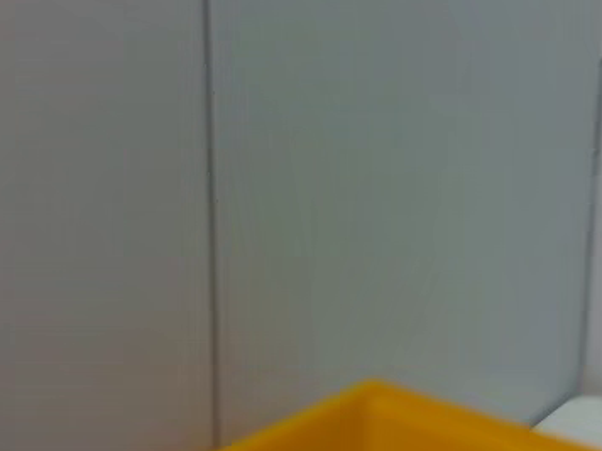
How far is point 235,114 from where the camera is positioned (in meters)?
0.399

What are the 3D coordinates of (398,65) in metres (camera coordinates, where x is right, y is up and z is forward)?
(0.045, 0.076, 0.491)

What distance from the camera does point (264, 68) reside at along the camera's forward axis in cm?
40.9

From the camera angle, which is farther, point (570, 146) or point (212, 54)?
point (570, 146)

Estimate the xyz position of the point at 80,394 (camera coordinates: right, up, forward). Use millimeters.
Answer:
(-76, -58, 350)

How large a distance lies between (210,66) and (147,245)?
0.072 metres

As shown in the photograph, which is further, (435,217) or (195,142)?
(435,217)

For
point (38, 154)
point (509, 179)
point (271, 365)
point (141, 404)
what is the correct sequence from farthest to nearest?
point (509, 179)
point (271, 365)
point (141, 404)
point (38, 154)

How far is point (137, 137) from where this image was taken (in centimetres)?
35.7

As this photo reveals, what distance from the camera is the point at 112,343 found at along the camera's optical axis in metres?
0.360

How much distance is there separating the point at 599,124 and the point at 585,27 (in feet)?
0.239

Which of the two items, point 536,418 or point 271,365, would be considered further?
point 536,418

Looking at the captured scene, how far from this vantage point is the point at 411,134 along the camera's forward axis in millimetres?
509

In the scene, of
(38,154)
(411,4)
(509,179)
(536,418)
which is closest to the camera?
(38,154)

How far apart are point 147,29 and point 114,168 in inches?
1.97

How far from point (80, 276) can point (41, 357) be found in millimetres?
30

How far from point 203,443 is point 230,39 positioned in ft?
0.521

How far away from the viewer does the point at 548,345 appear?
2.264ft

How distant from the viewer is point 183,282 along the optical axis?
0.386 metres

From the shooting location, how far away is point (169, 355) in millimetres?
385

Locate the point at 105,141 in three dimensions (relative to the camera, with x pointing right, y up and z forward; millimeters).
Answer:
(-66, 29, 346)

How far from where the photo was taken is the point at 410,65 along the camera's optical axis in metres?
0.499

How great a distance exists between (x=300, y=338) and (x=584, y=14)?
327mm
